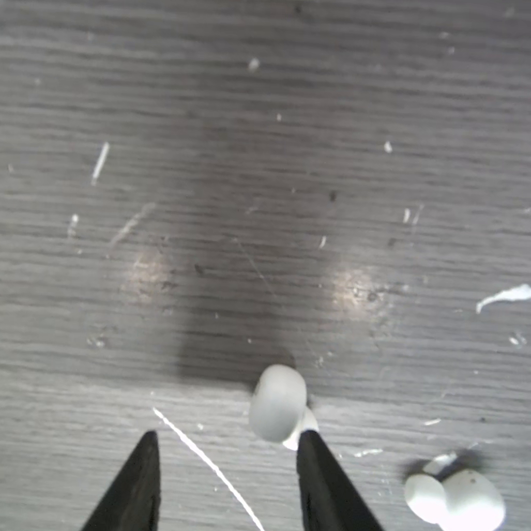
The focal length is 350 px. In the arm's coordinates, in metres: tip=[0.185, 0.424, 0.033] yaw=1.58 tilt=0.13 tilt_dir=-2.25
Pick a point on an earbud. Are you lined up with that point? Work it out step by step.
Earbud: at (278, 408)
Spot straight below the gripper: (233, 397)
Offset right in the image ~ 0.014 m
Offset up in the image ~ 0.006 m (as if seen from straight overhead; perspective puts the point's pixel below the landing spot)
Image right, in the arm's axes = (cos(yaw), sin(yaw)) = (cos(1.58), sin(1.58)) = (-0.009, 1.000)
Image up, in the arm's axes = (-sin(yaw), cos(yaw)) = (-1.000, -0.009)
Move = offset right * image right + offset up * image up = 0.014 * (-0.009, 1.000) + 0.006 * (-1.000, -0.009) = (-0.006, 0.014) m
Target = tip + move = (0.185, 0.424) + (-0.006, 0.014) = (0.179, 0.438) m
Length of the move = sqrt((-0.006)**2 + 0.014**2) = 0.015 m
Lined up (within 0.02 m)? 0.015 < 0.02, so yes
